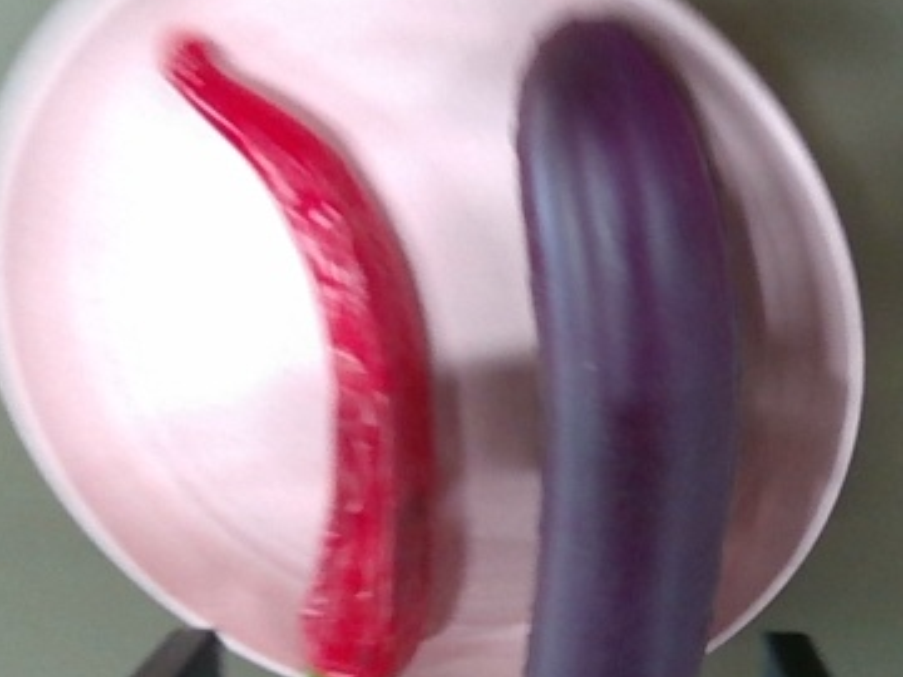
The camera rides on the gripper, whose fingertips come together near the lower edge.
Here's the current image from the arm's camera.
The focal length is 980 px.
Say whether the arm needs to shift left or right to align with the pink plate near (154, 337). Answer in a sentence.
In this image, the pink plate near (154, 337) sits on the gripper's left.
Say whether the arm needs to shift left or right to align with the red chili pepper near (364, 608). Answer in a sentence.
In this image, the red chili pepper near (364, 608) sits on the gripper's left.
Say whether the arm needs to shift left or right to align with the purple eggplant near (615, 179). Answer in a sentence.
In this image, the purple eggplant near (615, 179) sits on the gripper's right.
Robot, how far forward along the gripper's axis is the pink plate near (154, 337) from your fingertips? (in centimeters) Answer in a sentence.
Ignoring sideways offset, the pink plate near (154, 337) is ahead of the fingertips along the tool axis by 8cm.
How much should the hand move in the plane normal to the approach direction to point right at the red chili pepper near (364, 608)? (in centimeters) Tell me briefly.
Shift 4cm to the left and 2cm down.
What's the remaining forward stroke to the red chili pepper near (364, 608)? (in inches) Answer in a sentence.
Only counting the approach direction, the red chili pepper near (364, 608) is forward of the fingertip plane by 3in.
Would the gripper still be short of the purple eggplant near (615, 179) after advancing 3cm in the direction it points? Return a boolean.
False
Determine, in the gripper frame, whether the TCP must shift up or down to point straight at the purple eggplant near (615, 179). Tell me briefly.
Go up.
